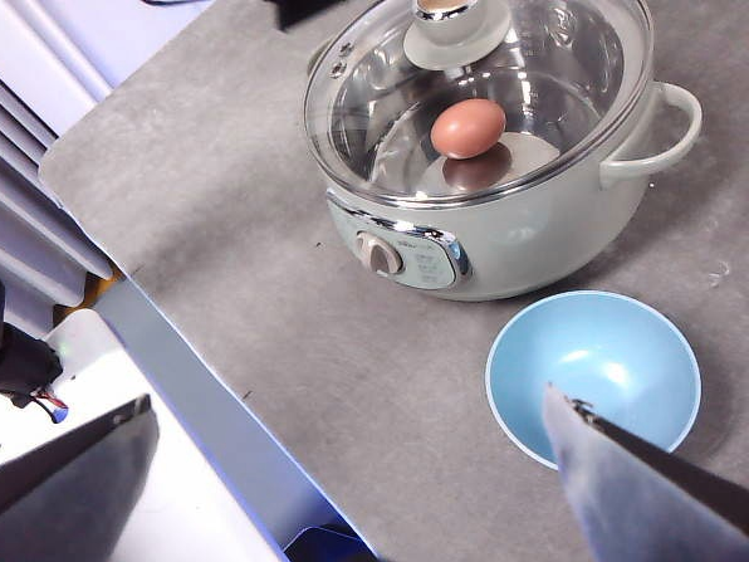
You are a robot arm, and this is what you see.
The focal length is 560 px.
Input: Operator check: the egg at pixel (470,127) left or right of TCP?
Output: Right.
Input: To aim at the egg at pixel (470,127), must I shift up or down in what my camera sees?
Output: Up.
Input: How far forward along the approach axis does the egg at pixel (470,127) sit relative to the gripper's fingertips (inches)? Say it as you would aloud.
Output: Thirteen inches.
